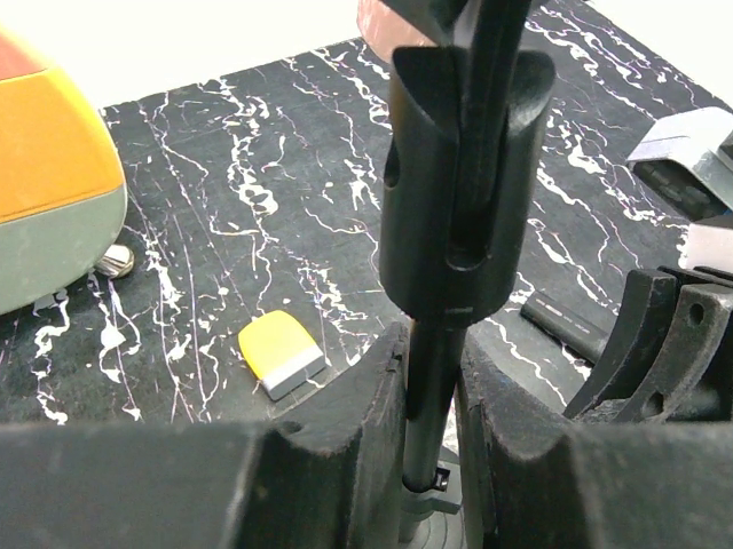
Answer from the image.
Q1. Grasp planning: width of the small yellow block?
A) 2 cm
B) 8 cm
C) 4 cm
A1. C

Q2. Looking at this photo, what's the depth of the small yellow block?
A) 33 cm
B) 10 cm
C) 60 cm
D) 19 cm
A2. A

